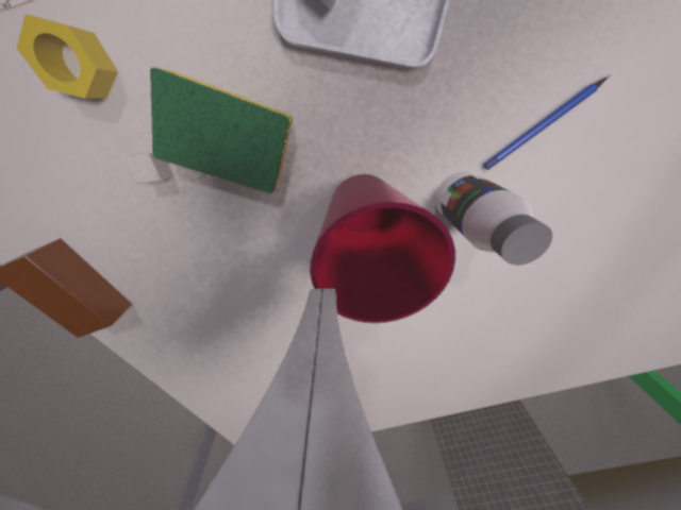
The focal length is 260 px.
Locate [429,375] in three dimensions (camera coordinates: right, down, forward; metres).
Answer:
(0.133, 0.181, 0.384)

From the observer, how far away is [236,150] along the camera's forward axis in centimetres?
18.9

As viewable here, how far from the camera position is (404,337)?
33.8 cm

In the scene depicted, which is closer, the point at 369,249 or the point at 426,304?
the point at 426,304

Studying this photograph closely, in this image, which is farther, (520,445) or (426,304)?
(520,445)

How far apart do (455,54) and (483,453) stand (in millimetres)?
1686

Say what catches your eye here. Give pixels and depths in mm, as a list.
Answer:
- cup (380, 252): 223 mm
- bottle (493, 218): 168 mm
- pen (545, 123): 203 mm
- sponge (217, 131): 182 mm
- block (65, 288): 237 mm
- nut (53, 63): 171 mm

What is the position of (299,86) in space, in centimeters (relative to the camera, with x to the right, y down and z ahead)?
(-3.0, -12.6, 19.1)

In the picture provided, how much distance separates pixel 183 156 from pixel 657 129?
1.262 feet

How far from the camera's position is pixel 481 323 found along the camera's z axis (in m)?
0.330

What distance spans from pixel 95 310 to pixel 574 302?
53.5 cm

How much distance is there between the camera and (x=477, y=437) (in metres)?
1.329

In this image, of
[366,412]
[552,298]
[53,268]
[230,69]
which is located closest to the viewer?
[230,69]

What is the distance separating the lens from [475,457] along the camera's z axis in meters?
1.269

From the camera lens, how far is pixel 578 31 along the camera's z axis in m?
0.180

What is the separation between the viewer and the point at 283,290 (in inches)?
11.43

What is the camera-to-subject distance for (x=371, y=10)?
168mm

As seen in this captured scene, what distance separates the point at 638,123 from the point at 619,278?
7.10 inches
